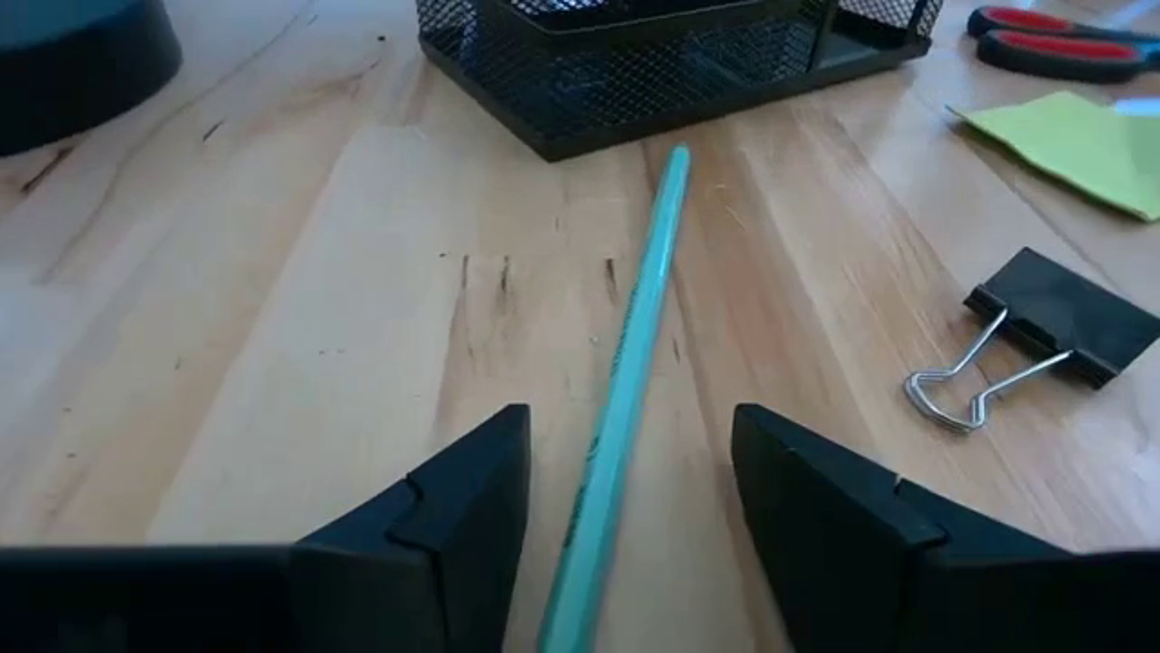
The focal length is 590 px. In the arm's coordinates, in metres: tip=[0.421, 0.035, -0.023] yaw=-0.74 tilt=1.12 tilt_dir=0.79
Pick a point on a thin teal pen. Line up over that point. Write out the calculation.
Thin teal pen: at (633, 354)
Where the gripper would land: (638, 434)
Error right in the image ≈ -0.002 m
Error up in the image ≈ 0.011 m
Image right, in the arm's axes = (cos(yaw), sin(yaw)) = (cos(-0.74), sin(-0.74)) = (0.738, -0.674)
Image up, in the arm's axes = (-sin(yaw), cos(yaw)) = (0.674, 0.738)
Move = error right × image right + error up × image up = -0.002 × (0.738, -0.674) + 0.011 × (0.674, 0.738) = (0.006, 0.009) m
New position = tip + move = (0.421, 0.035) + (0.006, 0.009) = (0.427, 0.044) m
Length of the move = √(0.006² + 0.009²) = 0.011 m
Lined up to begin with (within 0.02 m)? 0.011 < 0.02, so yes
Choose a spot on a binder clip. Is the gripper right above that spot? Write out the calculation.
Binder clip: at (1024, 336)
Where the gripper would land: (638, 434)
Error right in the image ≈ 0.077 m
Error up in the image ≈ 0.017 m
Image right, in the arm's axes = (cos(yaw), sin(yaw)) = (cos(-0.74), sin(-0.74)) = (0.738, -0.674)
Image up, in the arm's axes = (-sin(yaw), cos(yaw)) = (0.674, 0.738)
Move = error right × image right + error up × image up = 0.077 × (0.738, -0.674) + 0.017 × (0.674, 0.738) = (0.068, -0.039) m
New position = tip + move = (0.421, 0.035) + (0.068, -0.039) = (0.489, -0.004) m
Length of the move = √(0.068² + (-0.039)²) = 0.078 m
Lined up (within 0.02 m)? 0.078 ≥ 0.02, so no
